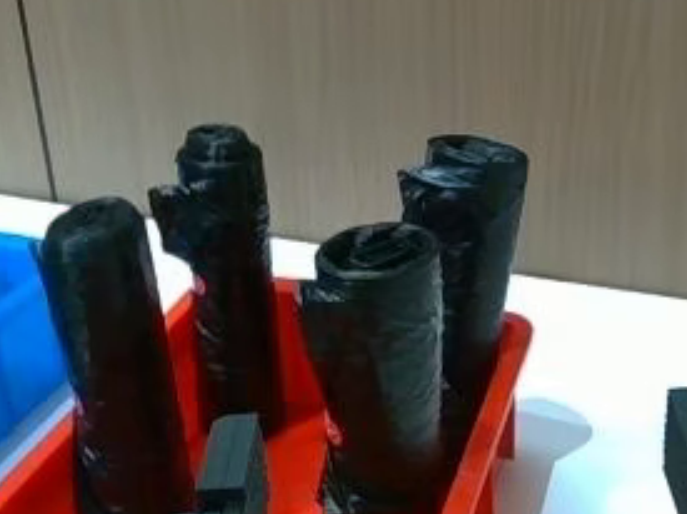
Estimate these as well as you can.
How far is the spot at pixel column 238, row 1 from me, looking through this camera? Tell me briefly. Close to 25.1 inches.
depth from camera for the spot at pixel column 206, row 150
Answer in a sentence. It's roughly 18.0 inches from the lens.
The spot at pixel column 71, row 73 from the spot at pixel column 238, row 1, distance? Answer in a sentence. That's roughly 6.0 inches.
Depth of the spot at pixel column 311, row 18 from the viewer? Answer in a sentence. That's 24.5 inches.
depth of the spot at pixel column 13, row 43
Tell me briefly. 28.6 inches from the camera.
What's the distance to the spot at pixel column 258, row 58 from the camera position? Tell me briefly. Estimated at 25.7 inches.
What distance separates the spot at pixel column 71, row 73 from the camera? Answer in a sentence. I'd estimate 28.2 inches.
